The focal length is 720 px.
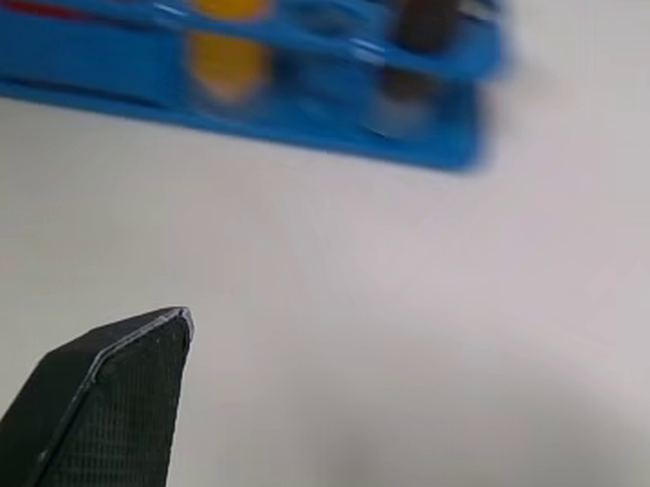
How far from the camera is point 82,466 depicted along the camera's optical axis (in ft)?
0.222

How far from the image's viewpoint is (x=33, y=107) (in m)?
0.272

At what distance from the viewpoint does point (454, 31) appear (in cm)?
24.6

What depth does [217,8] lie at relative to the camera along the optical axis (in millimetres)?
248

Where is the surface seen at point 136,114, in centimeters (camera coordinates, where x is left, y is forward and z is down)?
(6.9, 27.1, -4.7)

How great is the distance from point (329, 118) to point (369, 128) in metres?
0.015

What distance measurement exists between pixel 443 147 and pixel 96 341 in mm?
211

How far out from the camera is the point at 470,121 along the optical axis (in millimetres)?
287

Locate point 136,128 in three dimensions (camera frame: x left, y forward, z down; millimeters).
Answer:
(69, 270, -42)

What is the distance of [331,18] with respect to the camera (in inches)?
10.44

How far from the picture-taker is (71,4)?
0.246 meters

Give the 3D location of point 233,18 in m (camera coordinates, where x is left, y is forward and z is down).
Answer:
(0.031, 0.250, -0.077)

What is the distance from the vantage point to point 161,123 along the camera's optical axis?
273 mm

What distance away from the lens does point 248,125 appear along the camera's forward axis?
0.879 ft
